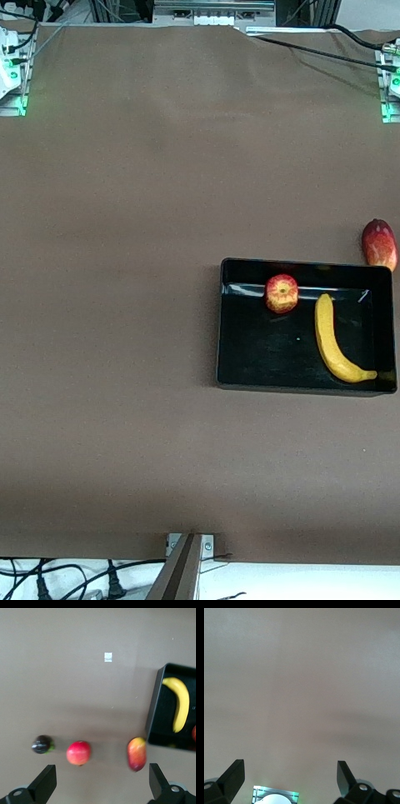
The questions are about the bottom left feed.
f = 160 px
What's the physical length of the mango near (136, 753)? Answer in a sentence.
Physically, the mango near (136, 753) is about 11.4 cm in length.

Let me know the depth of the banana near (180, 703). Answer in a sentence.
The camera is separated from the banana near (180, 703) by 51.3 cm.

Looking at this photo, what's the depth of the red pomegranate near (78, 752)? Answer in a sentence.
Relative to the camera, the red pomegranate near (78, 752) sits at a depth of 51.4 cm.

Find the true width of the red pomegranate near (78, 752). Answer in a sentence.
From the image, the width of the red pomegranate near (78, 752) is estimated at 8.1 cm.

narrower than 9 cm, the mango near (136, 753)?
yes

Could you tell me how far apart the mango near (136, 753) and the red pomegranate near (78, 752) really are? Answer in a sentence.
The mango near (136, 753) and the red pomegranate near (78, 752) sit about 19.2 cm from each other.

